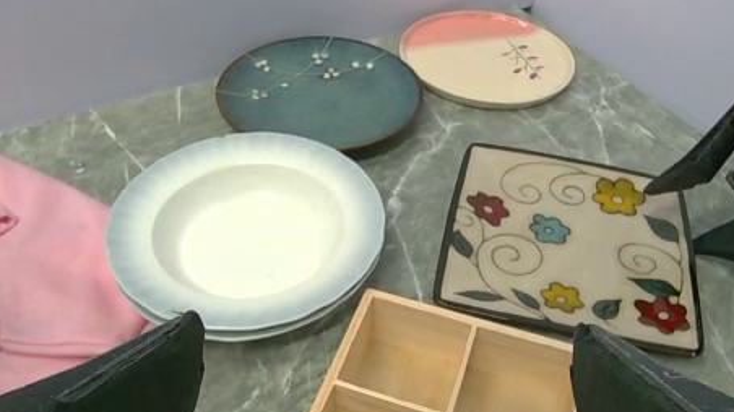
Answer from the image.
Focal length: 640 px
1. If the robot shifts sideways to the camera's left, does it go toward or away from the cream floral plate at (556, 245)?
away from
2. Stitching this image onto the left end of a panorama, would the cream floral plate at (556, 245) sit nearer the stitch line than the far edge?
yes
